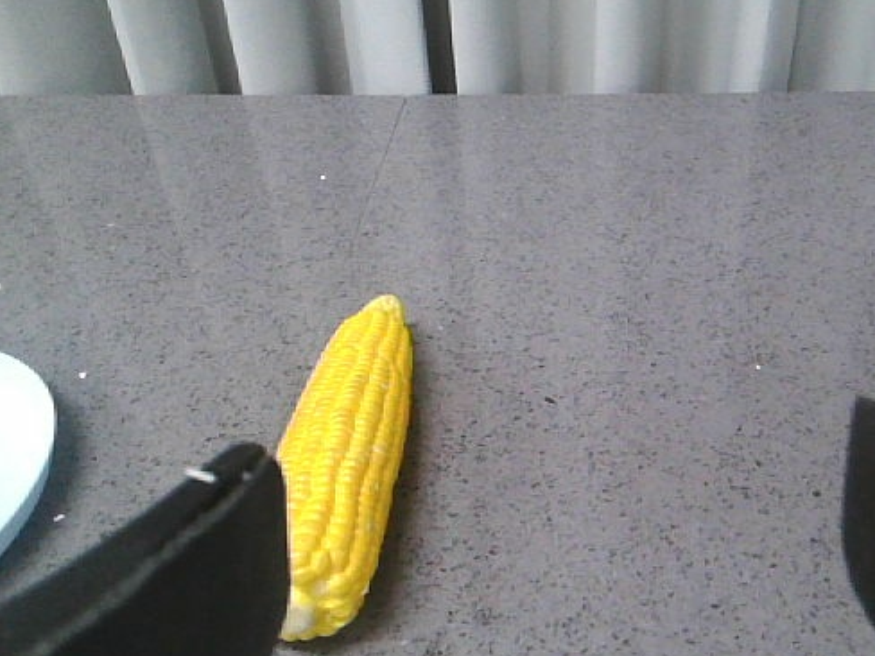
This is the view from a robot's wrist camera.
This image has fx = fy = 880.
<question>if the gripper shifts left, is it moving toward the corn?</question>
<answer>Yes.</answer>
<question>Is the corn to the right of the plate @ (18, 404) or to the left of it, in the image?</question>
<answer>Right.</answer>
